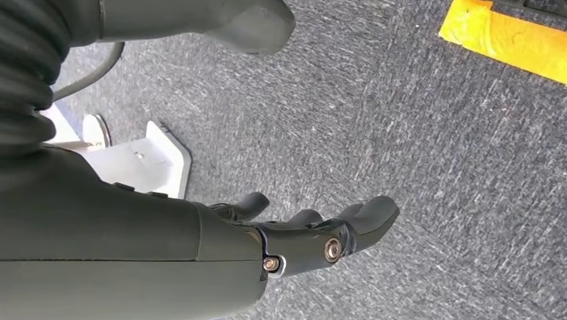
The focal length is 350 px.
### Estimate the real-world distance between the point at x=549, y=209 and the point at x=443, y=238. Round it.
18 centimeters

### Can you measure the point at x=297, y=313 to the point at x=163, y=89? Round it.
90 centimeters

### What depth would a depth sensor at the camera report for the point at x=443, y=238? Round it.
64 centimeters

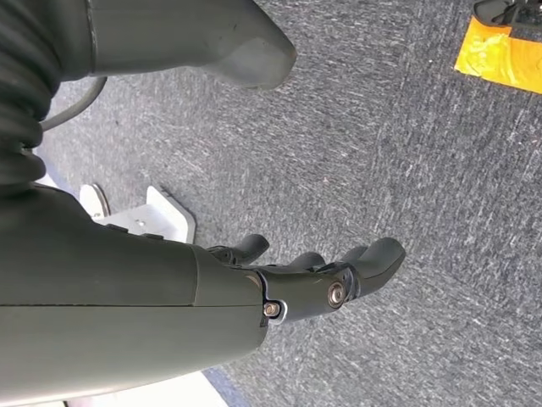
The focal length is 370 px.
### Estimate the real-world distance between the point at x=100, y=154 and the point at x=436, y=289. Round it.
157 centimeters

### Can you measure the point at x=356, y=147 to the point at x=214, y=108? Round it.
48 centimeters

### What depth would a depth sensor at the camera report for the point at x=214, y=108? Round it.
105 centimeters

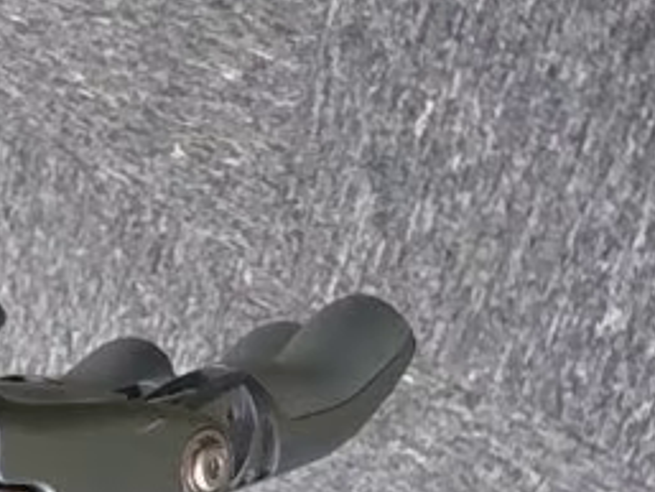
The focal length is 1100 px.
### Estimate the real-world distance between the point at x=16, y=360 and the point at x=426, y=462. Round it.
39 centimeters

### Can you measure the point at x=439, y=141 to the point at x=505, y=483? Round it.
22 centimeters

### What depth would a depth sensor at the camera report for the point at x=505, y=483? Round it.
73 centimeters

